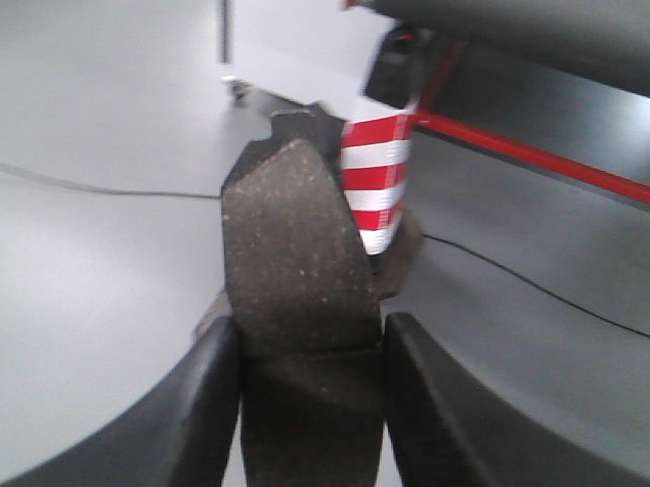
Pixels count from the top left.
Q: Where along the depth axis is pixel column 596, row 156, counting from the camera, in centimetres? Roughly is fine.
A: Somewhere near 188 centimetres.
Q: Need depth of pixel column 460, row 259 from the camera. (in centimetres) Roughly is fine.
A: Looks like 152 centimetres.
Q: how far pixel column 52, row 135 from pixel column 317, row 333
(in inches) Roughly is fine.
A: Estimated: 74 inches.
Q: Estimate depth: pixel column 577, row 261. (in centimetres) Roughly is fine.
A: Close to 156 centimetres.
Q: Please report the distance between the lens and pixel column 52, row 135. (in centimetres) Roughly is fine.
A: The depth is 171 centimetres.
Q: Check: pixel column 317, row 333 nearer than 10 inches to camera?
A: Yes.
